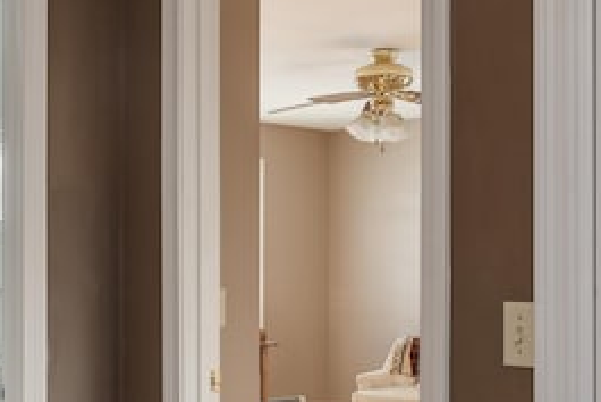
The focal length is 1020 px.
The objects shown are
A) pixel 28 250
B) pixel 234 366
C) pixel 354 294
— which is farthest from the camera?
pixel 354 294

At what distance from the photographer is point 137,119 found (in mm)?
2736

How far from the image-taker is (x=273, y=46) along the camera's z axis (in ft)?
19.0

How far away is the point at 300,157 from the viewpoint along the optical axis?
8.83 meters

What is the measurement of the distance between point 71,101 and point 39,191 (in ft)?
0.88

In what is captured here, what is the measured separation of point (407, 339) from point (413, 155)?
1.54 meters

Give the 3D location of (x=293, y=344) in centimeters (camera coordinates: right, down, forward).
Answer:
(-6, 123, 873)

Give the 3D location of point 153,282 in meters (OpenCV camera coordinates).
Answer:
(-0.39, 0.22, 2.65)

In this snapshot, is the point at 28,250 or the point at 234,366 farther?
the point at 234,366

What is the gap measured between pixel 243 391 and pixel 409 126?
17.7 feet

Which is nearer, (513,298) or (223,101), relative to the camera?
(513,298)

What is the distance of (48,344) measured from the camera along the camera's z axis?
2.60 metres

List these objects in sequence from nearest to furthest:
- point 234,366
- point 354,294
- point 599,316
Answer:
1. point 599,316
2. point 234,366
3. point 354,294

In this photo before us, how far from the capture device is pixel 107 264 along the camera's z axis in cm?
274

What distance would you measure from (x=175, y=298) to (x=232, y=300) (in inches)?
25.0

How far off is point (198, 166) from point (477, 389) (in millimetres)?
1040

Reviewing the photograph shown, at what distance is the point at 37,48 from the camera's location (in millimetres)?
2607

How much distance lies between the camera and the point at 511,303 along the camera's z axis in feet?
5.99

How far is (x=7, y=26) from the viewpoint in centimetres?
264

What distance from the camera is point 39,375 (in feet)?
8.42

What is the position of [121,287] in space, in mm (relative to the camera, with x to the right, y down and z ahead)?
(-493, 237, 2757)

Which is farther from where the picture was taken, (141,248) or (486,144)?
(141,248)

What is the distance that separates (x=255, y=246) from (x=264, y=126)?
17.7ft
